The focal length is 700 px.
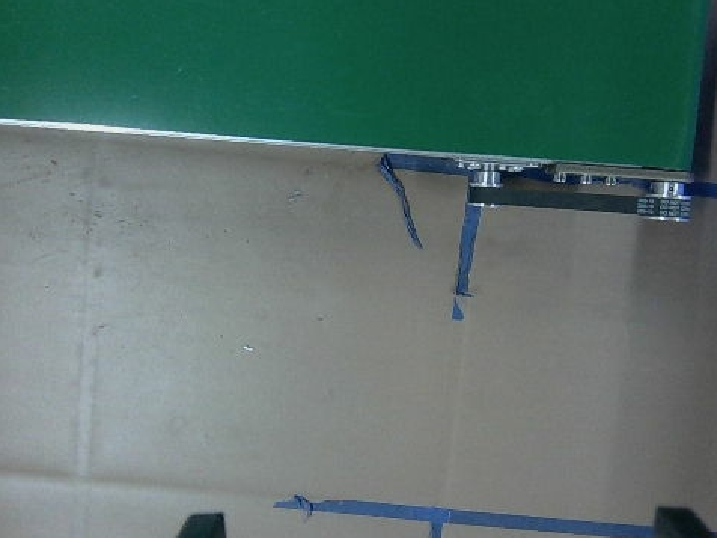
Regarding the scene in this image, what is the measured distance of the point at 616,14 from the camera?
383 millimetres

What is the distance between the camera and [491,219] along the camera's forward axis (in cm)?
46.3

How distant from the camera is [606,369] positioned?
47.0cm

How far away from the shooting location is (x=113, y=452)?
0.487 meters

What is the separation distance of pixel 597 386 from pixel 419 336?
4.96 inches

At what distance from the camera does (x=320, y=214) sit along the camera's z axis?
0.467 meters

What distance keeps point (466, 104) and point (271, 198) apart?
0.485 feet

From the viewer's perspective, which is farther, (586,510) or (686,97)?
(586,510)

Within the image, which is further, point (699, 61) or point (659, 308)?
point (659, 308)

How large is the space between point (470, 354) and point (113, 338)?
242 mm

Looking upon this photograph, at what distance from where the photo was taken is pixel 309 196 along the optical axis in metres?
0.466

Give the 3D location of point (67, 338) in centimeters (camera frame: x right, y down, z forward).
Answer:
(-19.7, 4.7, 48.0)

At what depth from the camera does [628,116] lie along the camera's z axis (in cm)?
38.6

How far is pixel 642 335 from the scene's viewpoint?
0.467 m

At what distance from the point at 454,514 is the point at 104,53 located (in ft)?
1.202

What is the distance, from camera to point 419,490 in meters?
0.482

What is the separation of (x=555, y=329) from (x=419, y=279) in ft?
0.321

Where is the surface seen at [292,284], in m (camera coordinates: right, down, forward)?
(-0.044, 0.010, 0.472)

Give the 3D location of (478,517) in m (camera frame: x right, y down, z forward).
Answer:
(0.083, 0.172, 0.482)

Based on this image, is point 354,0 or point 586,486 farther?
point 586,486

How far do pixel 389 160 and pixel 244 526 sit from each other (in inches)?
10.66
